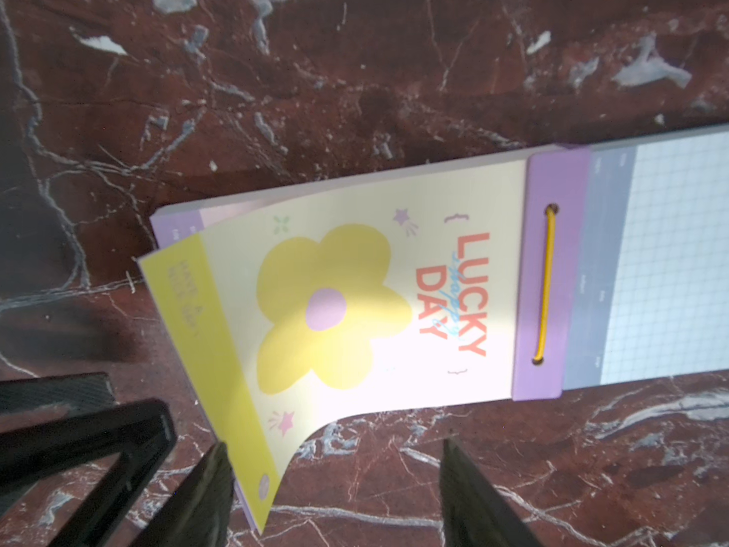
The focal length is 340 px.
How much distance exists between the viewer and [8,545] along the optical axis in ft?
0.589

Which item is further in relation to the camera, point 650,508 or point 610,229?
point 650,508

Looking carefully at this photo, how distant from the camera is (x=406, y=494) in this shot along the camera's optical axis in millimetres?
188

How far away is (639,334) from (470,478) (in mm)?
110

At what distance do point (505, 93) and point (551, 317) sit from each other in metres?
0.078

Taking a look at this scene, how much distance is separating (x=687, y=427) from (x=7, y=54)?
0.322 meters

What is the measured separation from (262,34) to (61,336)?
0.470 feet

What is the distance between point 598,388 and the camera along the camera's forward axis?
17.2cm

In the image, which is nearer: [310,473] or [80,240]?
[80,240]

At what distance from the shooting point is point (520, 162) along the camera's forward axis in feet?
0.373

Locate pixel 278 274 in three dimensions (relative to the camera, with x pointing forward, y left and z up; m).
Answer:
(0.115, 0.031, 0.000)

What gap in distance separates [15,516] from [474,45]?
0.307 m

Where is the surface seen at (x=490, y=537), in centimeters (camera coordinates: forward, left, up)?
(6.8, -2.4, -4.7)

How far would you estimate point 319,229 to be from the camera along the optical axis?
11.4cm

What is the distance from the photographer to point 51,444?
0.074 meters

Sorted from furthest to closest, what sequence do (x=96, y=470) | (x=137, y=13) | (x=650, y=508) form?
(x=650, y=508) → (x=96, y=470) → (x=137, y=13)

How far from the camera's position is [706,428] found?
0.187m

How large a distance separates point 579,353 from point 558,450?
0.218 feet

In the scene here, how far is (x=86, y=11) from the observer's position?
97mm

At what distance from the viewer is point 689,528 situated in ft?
0.707

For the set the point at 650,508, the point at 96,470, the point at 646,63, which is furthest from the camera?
the point at 650,508

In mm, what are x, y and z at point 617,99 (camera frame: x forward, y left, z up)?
(124, -87, 56)

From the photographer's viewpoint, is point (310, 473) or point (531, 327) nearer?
point (531, 327)
